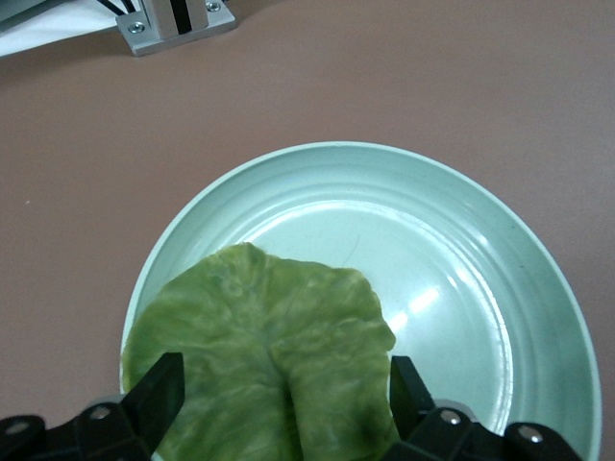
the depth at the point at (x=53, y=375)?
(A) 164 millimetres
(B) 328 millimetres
(A) 164 millimetres
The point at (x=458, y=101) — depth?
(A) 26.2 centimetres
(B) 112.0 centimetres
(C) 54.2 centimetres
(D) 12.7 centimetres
(A) 26.2 centimetres
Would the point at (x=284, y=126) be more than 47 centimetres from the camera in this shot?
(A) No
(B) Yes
(A) No
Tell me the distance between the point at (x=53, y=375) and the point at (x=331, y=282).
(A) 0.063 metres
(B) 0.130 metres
(B) 0.130 metres
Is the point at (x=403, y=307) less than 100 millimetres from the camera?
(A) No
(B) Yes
(A) No
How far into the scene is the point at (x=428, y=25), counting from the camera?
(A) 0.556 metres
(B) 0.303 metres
(B) 0.303 metres
